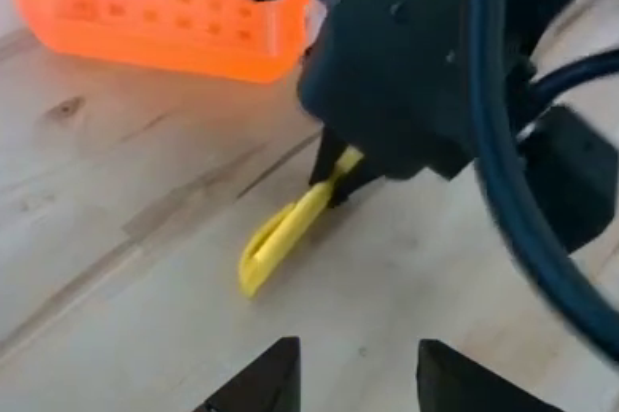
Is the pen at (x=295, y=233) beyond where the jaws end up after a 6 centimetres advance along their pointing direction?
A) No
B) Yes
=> B
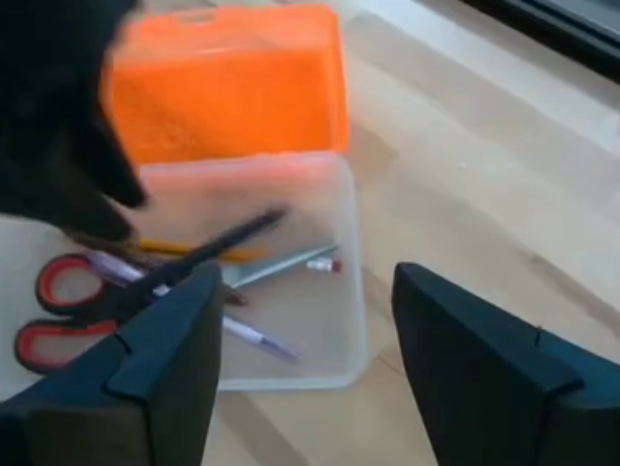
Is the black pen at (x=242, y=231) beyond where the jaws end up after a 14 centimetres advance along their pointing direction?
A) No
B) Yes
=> B
